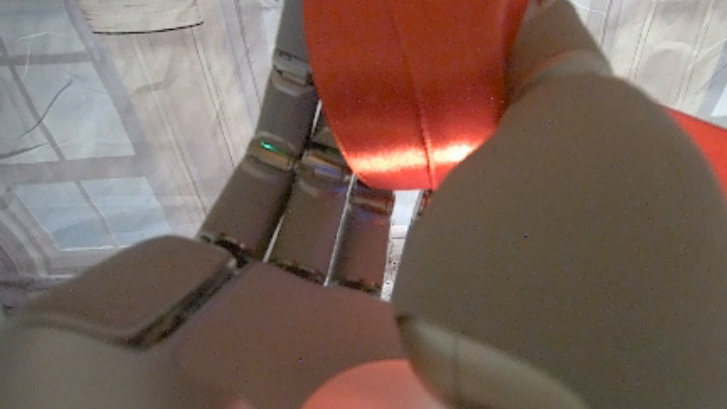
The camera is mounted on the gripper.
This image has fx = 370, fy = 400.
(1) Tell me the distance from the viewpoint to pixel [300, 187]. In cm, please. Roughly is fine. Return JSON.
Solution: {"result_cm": 11}
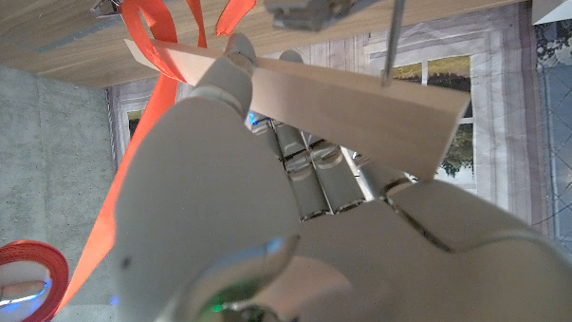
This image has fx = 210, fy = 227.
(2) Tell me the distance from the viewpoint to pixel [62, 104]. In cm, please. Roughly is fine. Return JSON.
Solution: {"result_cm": 74}
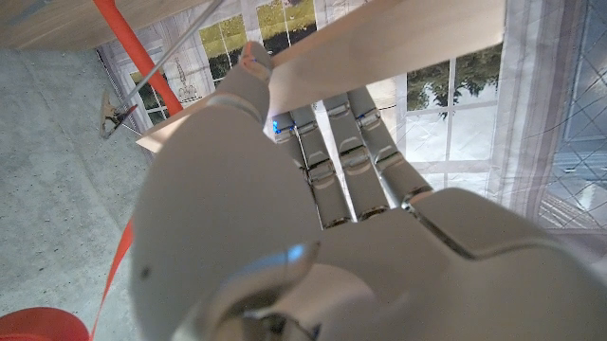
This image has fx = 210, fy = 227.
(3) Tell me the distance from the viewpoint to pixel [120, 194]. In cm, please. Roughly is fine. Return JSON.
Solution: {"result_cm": 87}
